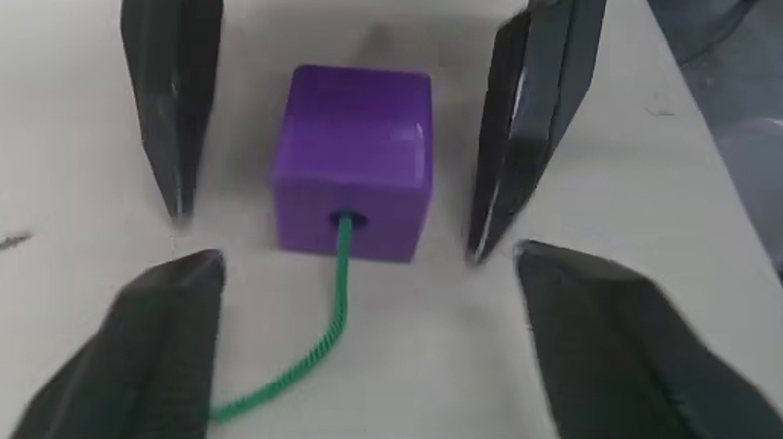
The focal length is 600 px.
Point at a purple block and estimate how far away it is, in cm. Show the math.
Position in the image: (356, 161)
Edge pixels: (275, 157), (433, 169)
Apparent span = √((433 − 275)² + (169 − 157)²) = 158 px
Actual span ≈ 2.8 cm
Distance = focal length × actual span ÷ apparent span = 600 × 2.8 ÷ 158 = 10.6 cm
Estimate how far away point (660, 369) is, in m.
0.061
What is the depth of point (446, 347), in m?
0.110
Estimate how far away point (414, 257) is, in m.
0.123
